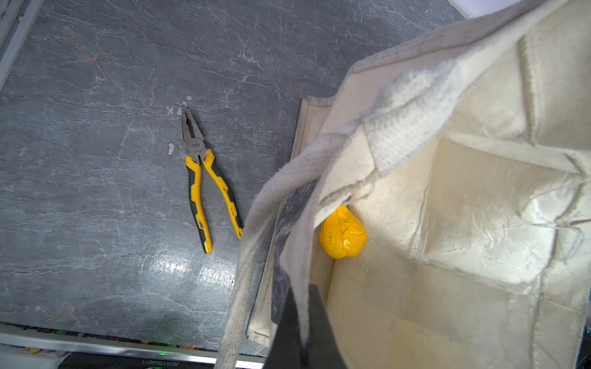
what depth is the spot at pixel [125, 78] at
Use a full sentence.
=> Seen from the camera, the spot at pixel [125, 78] lies at a depth of 10.0 inches.
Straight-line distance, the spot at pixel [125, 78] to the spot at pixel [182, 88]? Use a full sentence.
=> From the spot at pixel [125, 78] to the spot at pixel [182, 88] it is 2.5 inches.
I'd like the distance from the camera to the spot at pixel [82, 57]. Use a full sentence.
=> Measured from the camera, the spot at pixel [82, 57] is 9.5 inches away.
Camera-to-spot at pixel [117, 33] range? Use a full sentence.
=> The range from the camera to the spot at pixel [117, 33] is 9.9 inches.
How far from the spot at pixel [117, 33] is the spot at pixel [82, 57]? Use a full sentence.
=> The distance from the spot at pixel [82, 57] to the spot at pixel [117, 33] is 1.8 inches.
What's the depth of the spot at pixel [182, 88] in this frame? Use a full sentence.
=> Looking through the camera, the spot at pixel [182, 88] is about 10.8 inches away.
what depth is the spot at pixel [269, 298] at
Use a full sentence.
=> By my estimate, the spot at pixel [269, 298] is 12.2 inches from the camera.
